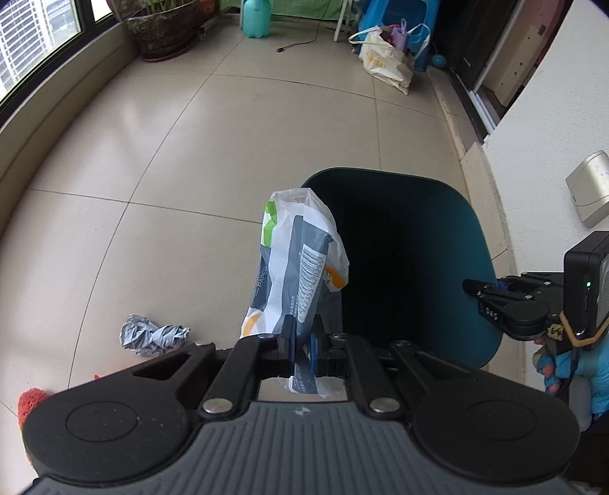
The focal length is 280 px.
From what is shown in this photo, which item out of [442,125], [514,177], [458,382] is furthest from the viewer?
[442,125]

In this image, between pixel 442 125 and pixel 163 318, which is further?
pixel 442 125

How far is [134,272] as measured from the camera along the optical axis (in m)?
0.491

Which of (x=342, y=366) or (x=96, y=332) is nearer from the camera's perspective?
(x=342, y=366)

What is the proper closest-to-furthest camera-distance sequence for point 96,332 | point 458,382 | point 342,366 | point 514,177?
1. point 458,382
2. point 342,366
3. point 96,332
4. point 514,177

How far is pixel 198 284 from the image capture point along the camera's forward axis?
502mm

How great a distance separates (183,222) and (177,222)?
0.013 metres

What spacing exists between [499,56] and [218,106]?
1.155 meters

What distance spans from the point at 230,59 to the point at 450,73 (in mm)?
943

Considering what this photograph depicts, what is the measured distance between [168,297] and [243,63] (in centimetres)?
86.0

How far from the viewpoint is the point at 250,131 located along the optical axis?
0.690m

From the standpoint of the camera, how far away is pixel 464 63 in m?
0.875

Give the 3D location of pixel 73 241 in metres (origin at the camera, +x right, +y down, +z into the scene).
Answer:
(-0.527, -0.030, 0.494)

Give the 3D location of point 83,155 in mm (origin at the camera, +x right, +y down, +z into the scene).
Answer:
(-632, -284, 598)

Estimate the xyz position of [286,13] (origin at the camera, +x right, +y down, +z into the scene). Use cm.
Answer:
(-9.0, -124.7, 107.7)

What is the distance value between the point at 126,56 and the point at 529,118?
140.8 centimetres

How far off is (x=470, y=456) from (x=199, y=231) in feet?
1.878

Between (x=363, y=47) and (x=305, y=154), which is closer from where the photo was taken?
(x=305, y=154)

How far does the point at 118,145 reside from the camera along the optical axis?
62.5cm

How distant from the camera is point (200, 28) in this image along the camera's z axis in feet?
2.928

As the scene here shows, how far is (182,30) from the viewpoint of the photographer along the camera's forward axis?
798 millimetres

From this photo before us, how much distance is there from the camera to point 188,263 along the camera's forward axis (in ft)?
1.694

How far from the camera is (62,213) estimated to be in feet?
1.695
